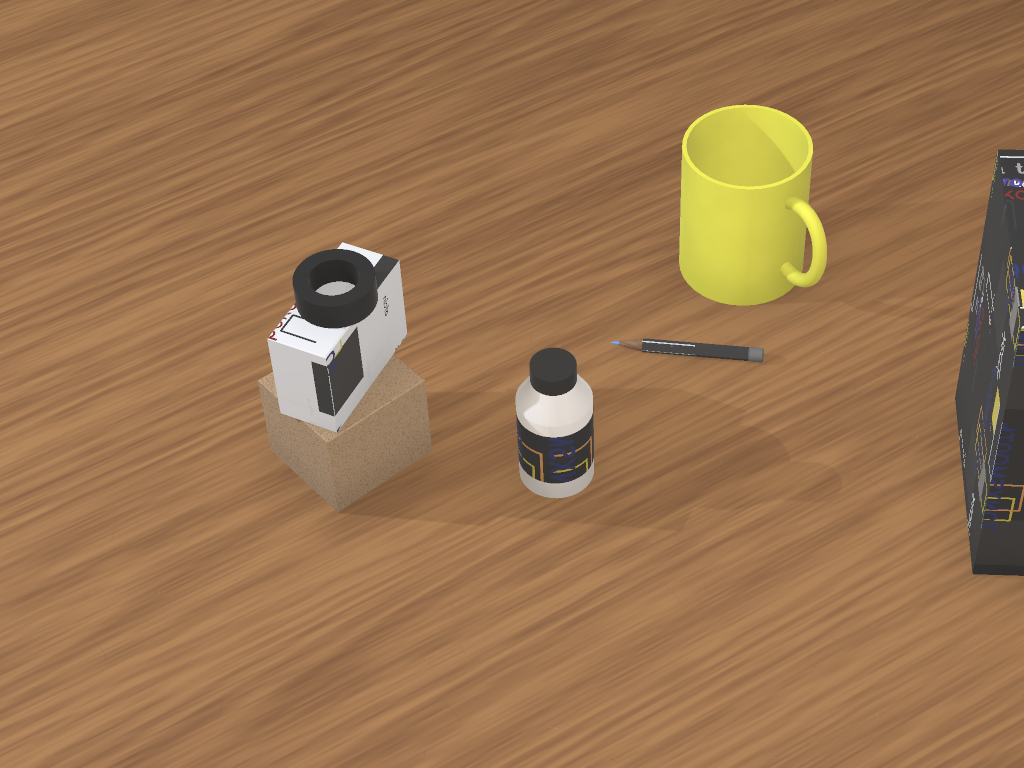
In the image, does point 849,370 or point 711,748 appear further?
point 849,370

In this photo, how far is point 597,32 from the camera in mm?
1704

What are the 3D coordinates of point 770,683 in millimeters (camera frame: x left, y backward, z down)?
(-157, -1256, 182)

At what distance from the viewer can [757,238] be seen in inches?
56.39

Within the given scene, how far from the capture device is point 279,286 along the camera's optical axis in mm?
1512

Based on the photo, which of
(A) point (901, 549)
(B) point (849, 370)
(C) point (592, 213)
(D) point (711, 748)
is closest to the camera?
(D) point (711, 748)

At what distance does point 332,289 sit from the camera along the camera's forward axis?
4.285 feet

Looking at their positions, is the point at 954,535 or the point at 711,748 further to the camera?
the point at 954,535

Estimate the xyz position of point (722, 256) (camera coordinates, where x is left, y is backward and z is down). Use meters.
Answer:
(-0.147, -1.449, -0.089)

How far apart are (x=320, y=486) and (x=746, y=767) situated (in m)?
0.340

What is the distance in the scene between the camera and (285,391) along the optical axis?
1.309 m

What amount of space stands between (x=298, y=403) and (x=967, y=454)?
0.433m

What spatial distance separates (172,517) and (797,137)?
1.655 feet

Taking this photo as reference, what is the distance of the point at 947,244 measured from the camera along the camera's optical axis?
151.4 centimetres

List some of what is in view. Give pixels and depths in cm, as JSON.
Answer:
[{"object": "box", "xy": [337, 356], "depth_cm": 128.0}, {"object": "pencil", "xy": [695, 349], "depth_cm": 144.0}]

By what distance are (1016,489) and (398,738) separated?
400 mm

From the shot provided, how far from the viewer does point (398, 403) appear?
1.340 metres

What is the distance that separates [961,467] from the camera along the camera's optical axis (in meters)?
1.368
